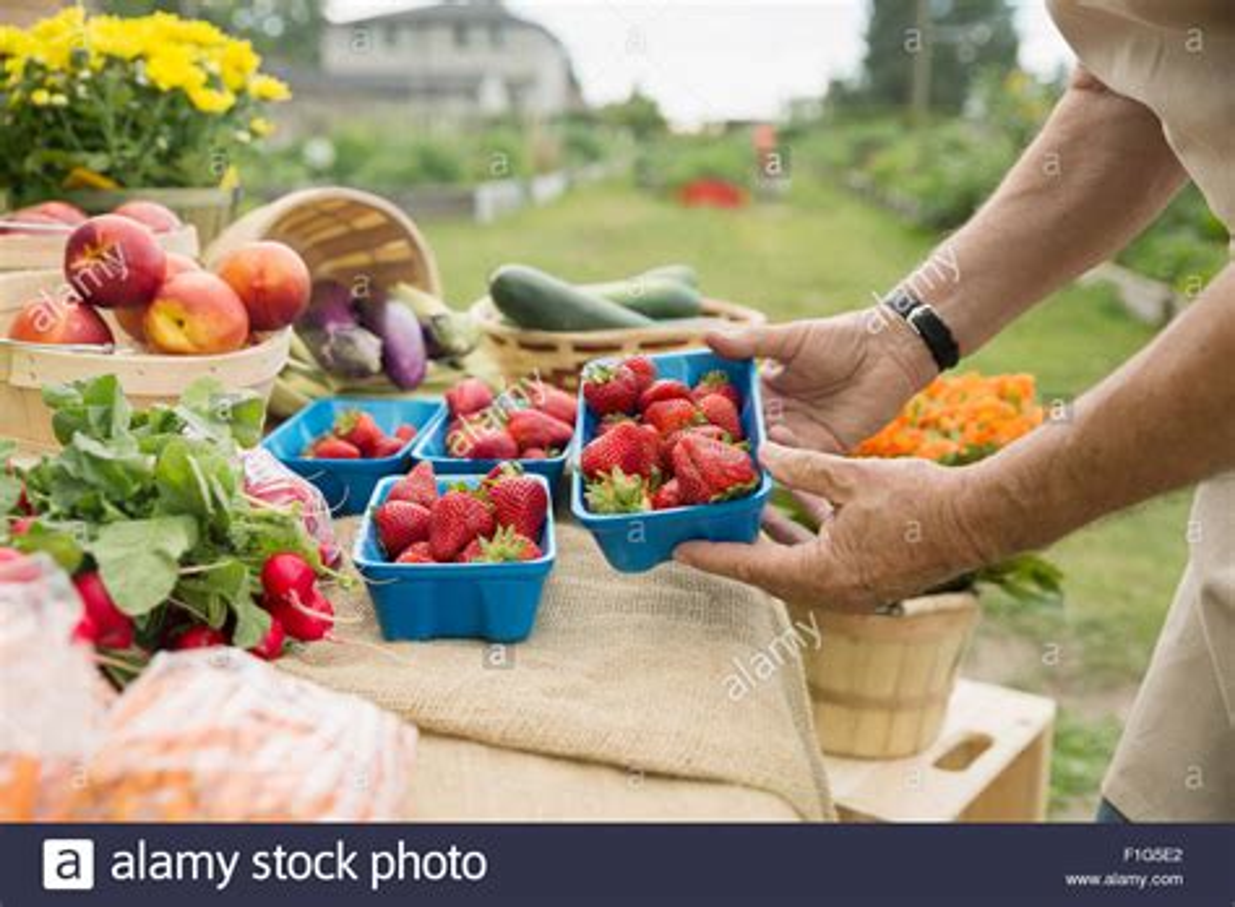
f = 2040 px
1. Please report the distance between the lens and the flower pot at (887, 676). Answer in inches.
roughly 79.2 inches
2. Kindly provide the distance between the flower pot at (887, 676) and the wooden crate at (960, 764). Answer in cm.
roughly 20.4 centimetres
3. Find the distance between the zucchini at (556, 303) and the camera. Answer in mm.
roughly 1970 millimetres
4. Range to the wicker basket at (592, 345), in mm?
roughly 1942 millimetres
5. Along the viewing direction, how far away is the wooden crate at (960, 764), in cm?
roughly 215.5 centimetres
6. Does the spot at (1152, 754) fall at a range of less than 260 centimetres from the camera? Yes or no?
yes
